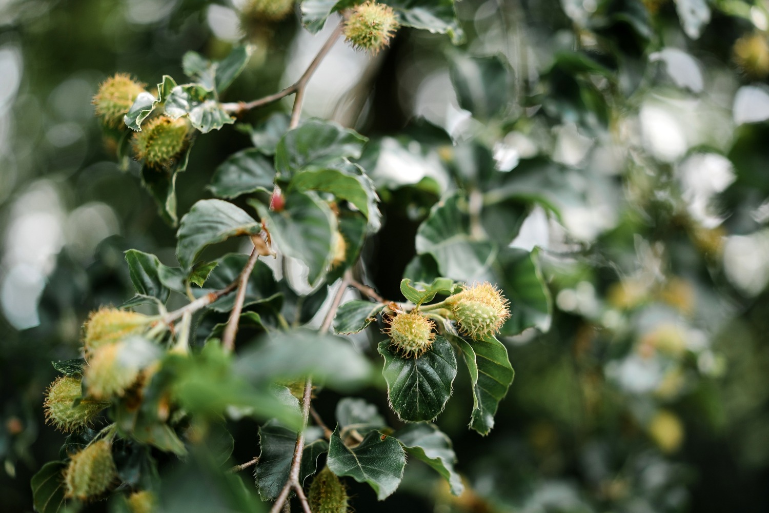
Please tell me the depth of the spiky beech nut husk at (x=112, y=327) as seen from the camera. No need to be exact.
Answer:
It's about 24 cm away.
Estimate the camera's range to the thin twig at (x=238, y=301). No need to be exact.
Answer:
Estimated at 26 cm.
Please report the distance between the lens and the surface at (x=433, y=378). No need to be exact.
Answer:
Depth: 29 cm.
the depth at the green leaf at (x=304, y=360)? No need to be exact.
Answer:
The depth is 19 cm.
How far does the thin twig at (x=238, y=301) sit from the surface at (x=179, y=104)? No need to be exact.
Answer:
10 cm
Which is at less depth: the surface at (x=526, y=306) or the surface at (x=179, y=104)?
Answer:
The surface at (x=179, y=104) is closest.
